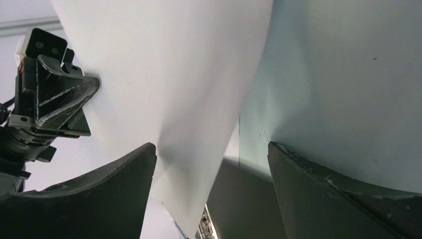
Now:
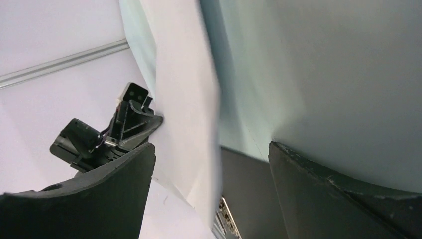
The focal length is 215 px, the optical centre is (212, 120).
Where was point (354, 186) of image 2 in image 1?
on the gripper
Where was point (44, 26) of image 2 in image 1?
out of view
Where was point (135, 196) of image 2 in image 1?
on the gripper
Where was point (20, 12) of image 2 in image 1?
out of view
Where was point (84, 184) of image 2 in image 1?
on the gripper
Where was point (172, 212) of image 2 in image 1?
hidden
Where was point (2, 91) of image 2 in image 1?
out of view
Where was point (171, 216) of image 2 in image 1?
hidden
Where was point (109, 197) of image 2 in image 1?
on the gripper
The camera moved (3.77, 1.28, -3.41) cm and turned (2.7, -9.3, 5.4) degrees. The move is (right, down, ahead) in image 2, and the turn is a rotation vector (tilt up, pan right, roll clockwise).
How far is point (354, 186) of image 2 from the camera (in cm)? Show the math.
Same point in image 1: it moves with the camera, so can't triangulate
Depth by eye ≈ 7.0 cm
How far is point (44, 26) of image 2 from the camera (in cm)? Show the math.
Same point in image 1: out of view, so can't triangulate
Depth by eye ≈ 51.1 cm
